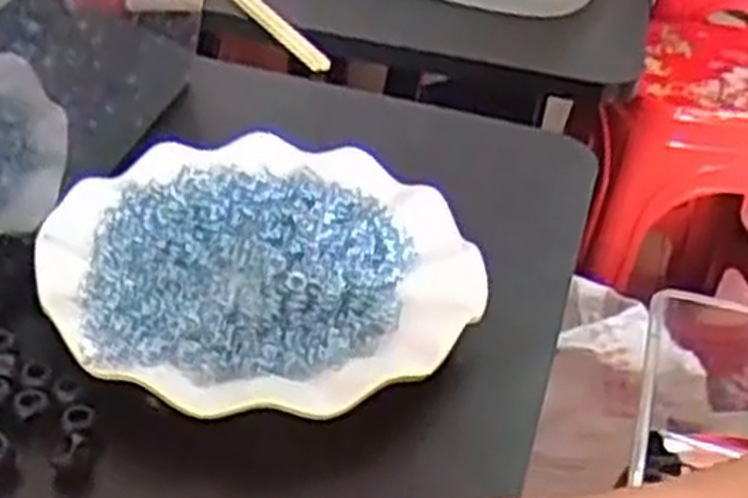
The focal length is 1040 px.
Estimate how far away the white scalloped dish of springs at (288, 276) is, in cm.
45.8
